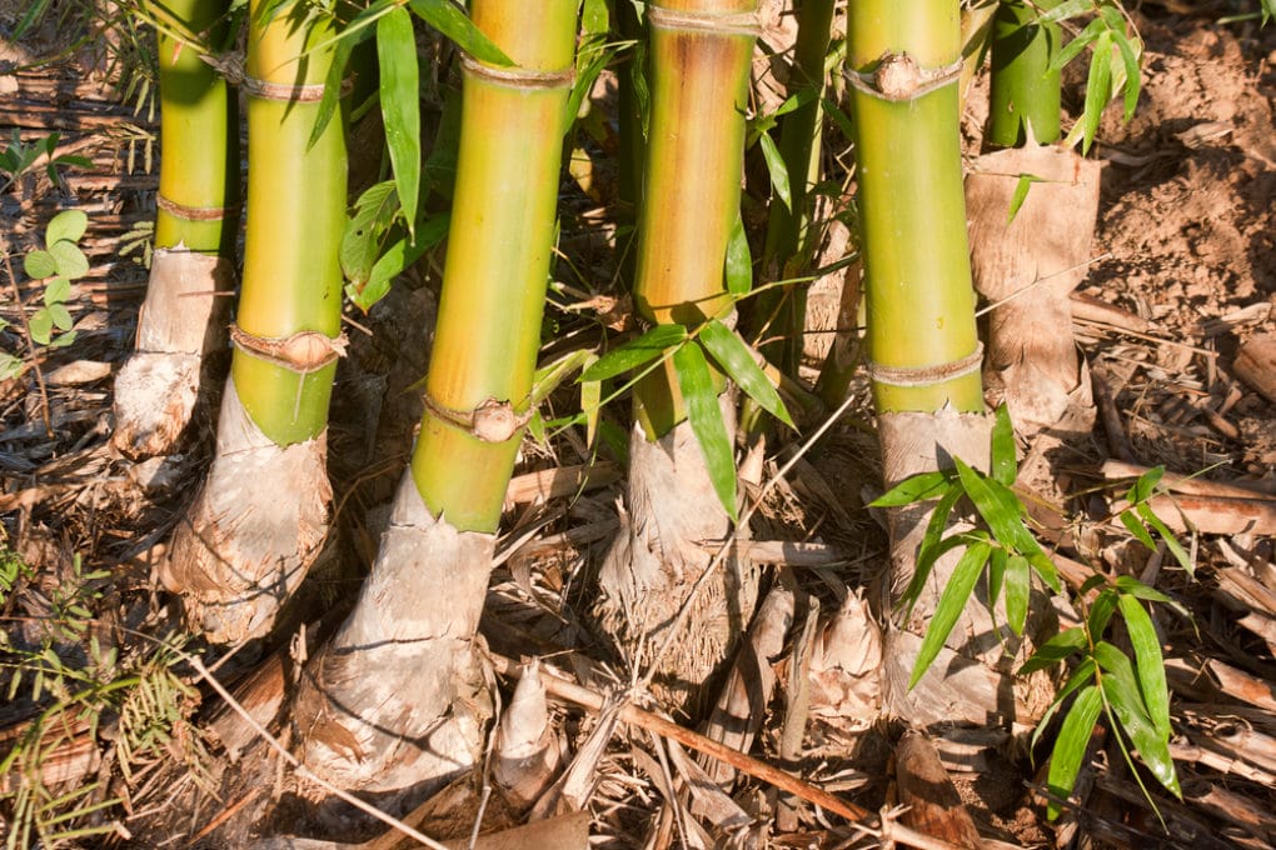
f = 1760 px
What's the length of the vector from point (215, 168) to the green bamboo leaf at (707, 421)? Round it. about 16 in
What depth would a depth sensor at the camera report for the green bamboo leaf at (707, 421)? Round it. about 40 in
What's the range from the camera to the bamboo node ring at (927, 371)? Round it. about 42 in
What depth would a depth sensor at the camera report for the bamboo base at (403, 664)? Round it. about 43 in
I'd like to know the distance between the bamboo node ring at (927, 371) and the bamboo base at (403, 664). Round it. about 15 in
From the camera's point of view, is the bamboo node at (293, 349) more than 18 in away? yes
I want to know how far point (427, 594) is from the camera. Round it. about 43 in
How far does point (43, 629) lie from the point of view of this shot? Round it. about 46 in
